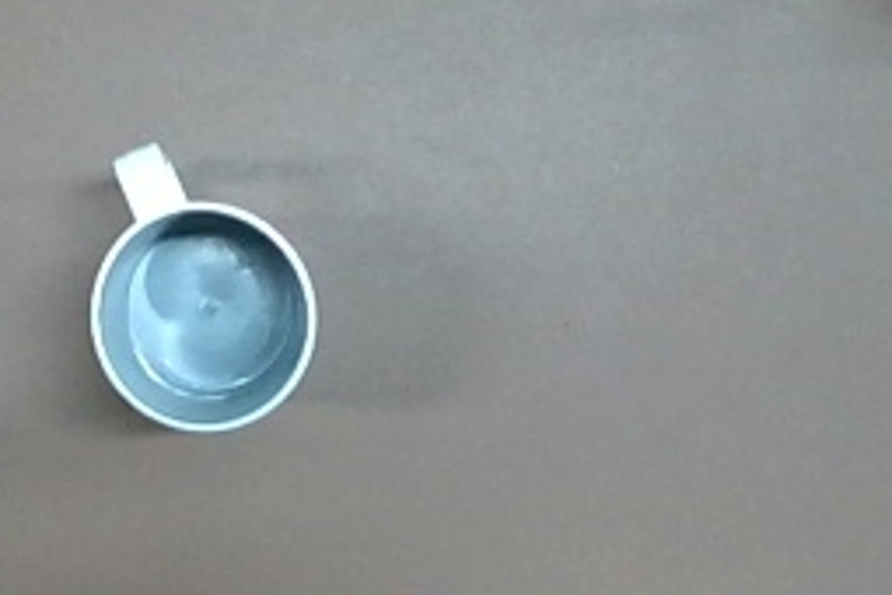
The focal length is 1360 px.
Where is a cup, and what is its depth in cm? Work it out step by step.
Location: (201, 302)
Edges: (109, 251), (295, 383)
Apparent size = √((295 − 109)² + (383 − 251)²) = 228 px
Actual size ≈ 9.0 cm
Depth = focal length × actual size / apparent size = 1360 × 9.0 / 228 = 53.7 cm
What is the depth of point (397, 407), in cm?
59.0
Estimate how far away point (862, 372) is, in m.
0.592
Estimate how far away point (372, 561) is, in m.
0.601
